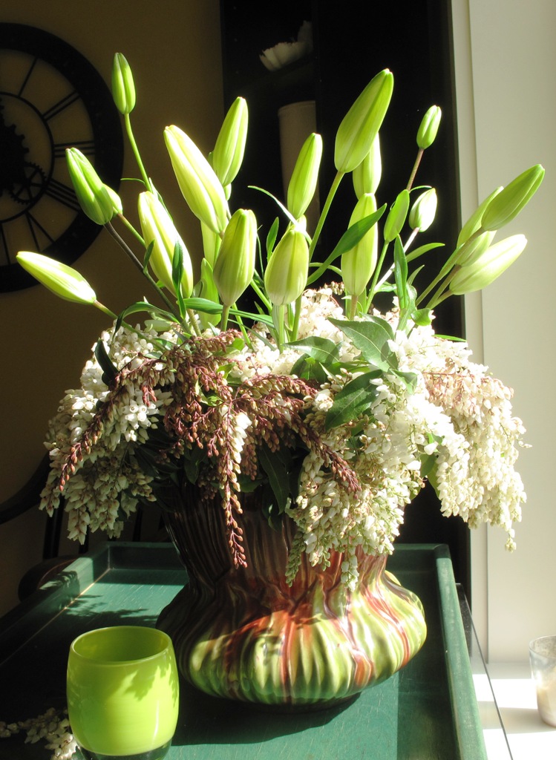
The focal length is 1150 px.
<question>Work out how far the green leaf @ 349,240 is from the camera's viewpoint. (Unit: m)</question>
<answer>Around 0.896 meters.</answer>
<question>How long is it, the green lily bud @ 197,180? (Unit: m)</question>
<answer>Maybe 0.091 meters.</answer>
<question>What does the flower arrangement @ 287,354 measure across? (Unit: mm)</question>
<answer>Looks like 403 millimeters.</answer>
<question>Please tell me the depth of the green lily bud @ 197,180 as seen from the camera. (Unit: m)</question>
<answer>Maybe 0.897 meters.</answer>
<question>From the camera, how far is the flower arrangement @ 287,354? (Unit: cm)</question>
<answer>About 95.3 centimeters from the camera.</answer>
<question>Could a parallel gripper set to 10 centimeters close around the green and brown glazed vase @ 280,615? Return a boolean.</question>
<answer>False</answer>
